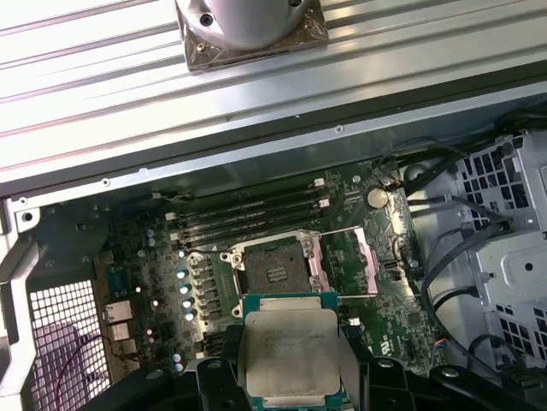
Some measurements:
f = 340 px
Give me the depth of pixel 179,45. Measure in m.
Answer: Its depth is about 0.381 m.
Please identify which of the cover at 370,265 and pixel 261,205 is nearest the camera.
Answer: The nearer one is the cover at 370,265.
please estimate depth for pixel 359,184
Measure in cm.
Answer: Depth: 34.1 cm.
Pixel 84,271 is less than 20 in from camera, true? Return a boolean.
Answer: true
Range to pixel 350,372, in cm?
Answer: 12.7 cm.
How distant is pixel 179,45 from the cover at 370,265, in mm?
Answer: My estimate is 313 mm.
